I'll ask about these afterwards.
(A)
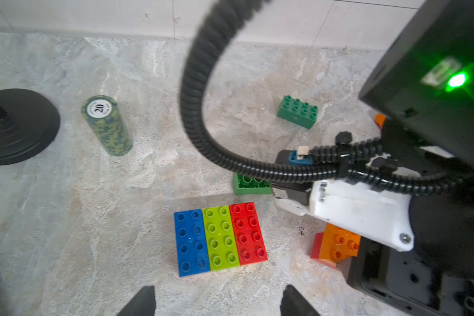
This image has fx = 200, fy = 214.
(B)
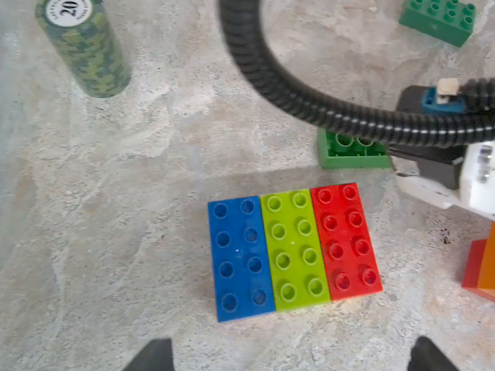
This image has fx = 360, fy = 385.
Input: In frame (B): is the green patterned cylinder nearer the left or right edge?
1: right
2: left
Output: 2
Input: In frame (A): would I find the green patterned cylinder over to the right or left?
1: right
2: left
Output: 2
